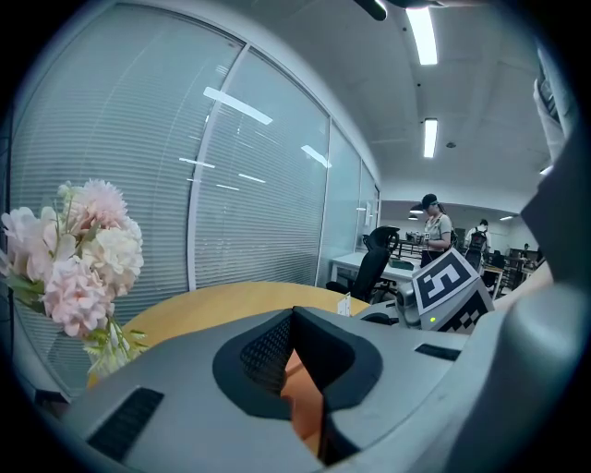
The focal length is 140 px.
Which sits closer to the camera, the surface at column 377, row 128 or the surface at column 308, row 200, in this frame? The surface at column 308, row 200.
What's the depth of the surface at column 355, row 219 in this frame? 7.6 feet.
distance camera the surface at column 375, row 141 9.3 feet.
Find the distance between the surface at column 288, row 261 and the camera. 3.7 feet.
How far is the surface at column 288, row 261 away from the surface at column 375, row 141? 12.2 feet.
